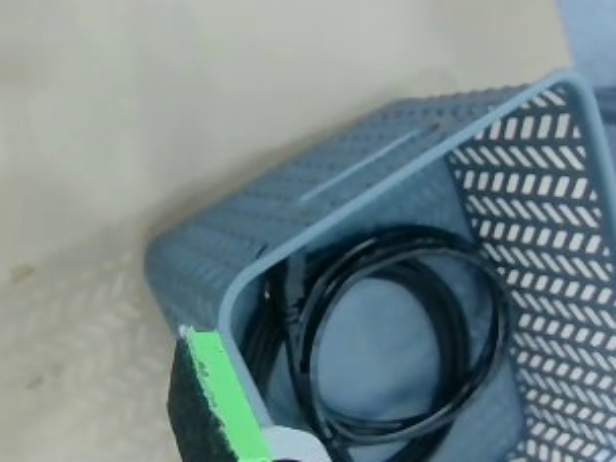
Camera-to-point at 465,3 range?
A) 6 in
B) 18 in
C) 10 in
B) 18 in
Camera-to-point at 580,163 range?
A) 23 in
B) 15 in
B) 15 in
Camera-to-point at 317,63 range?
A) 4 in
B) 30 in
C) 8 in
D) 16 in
D) 16 in
